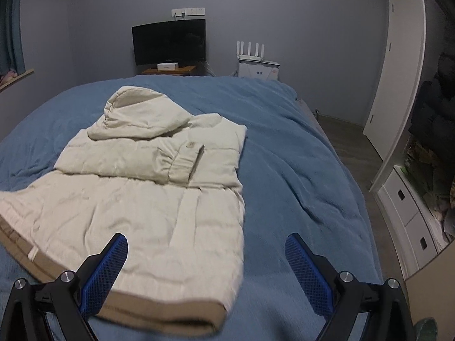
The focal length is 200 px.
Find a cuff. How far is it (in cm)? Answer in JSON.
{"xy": [182, 165], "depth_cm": 45.5}
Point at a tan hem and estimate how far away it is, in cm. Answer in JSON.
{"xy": [193, 318], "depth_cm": 13.3}
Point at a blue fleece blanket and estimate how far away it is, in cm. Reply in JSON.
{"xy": [299, 188], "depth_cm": 42.9}
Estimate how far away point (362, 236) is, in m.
0.31
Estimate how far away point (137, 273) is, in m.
0.20
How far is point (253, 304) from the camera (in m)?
0.17
